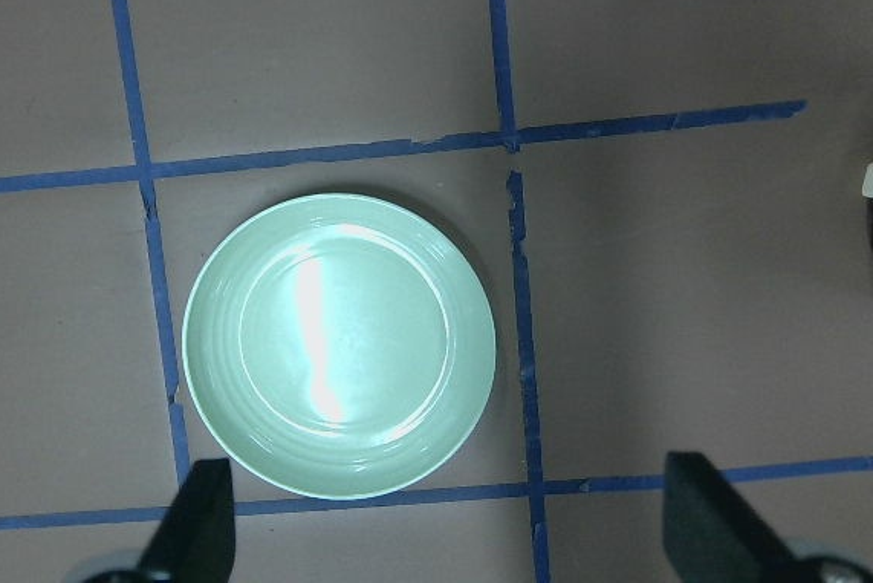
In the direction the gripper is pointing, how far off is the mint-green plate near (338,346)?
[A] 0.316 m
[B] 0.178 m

A

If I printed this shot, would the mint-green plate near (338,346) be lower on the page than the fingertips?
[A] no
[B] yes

A

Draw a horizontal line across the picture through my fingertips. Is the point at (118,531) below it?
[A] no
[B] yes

B

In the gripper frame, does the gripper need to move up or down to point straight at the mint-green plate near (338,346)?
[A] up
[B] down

B

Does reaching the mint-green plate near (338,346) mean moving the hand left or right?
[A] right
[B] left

B

